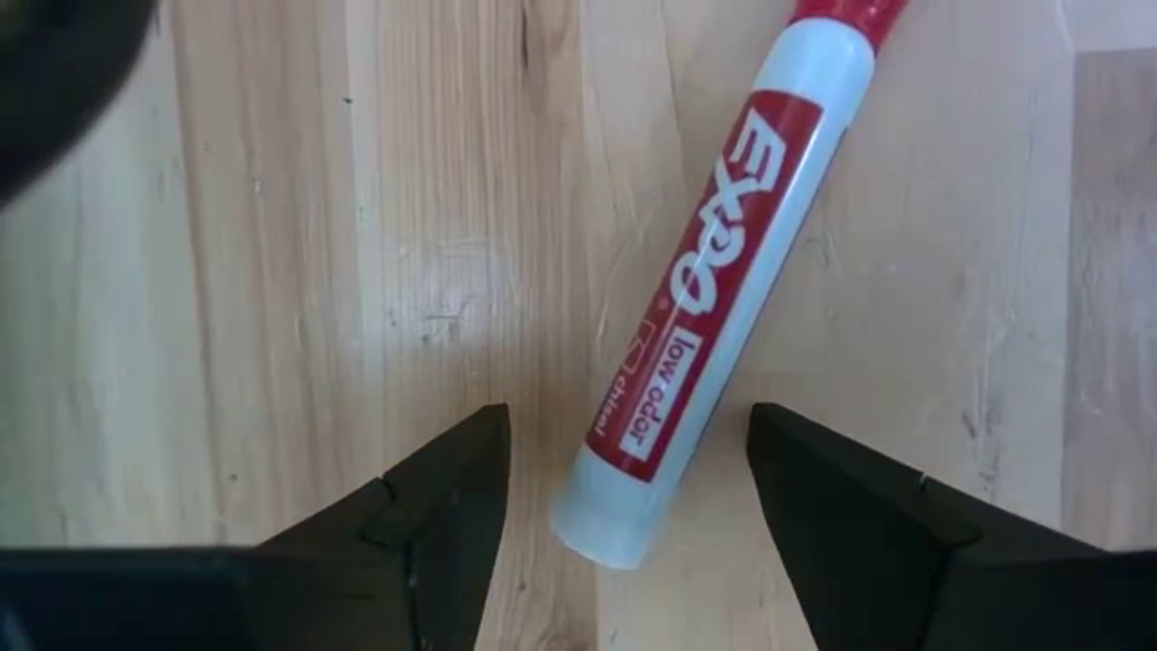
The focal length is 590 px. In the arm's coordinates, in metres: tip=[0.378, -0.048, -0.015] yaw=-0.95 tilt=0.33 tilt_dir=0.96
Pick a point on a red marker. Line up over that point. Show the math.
Red marker: at (705, 306)
Spot straight below the gripper: (636, 433)
Gap right in the image ~ 0.011 m
Gap up in the image ~ 0.024 m
Image right, in the arm's axes = (cos(yaw), sin(yaw)) = (cos(-0.95), sin(-0.95)) = (0.582, -0.813)
Image up, in the arm's axes = (-sin(yaw), cos(yaw)) = (0.813, 0.582)
Move = gap right * image right + gap up * image up = 0.011 * (0.582, -0.813) + 0.024 * (0.813, 0.582) = (0.026, 0.005) m
New position = tip + move = (0.378, -0.048) + (0.026, 0.005) = (0.404, -0.043) m
Length of the move = sqrt(0.026**2 + 0.005**2) = 0.026 m
Lined up before the move (within 0.02 m)? 0.026 >= 0.02, so no
